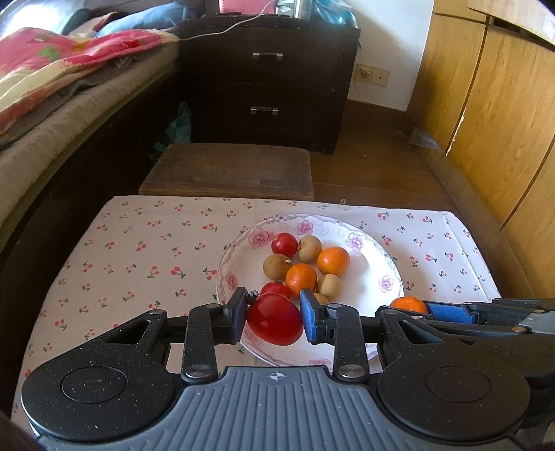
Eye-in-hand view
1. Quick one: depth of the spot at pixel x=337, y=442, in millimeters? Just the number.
38
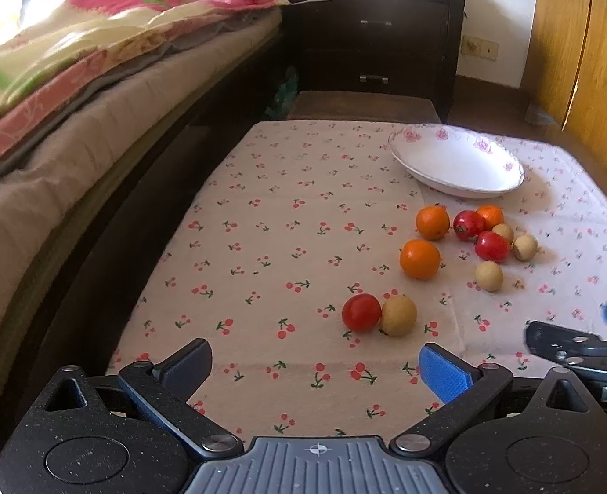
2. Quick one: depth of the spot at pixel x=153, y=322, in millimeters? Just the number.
249
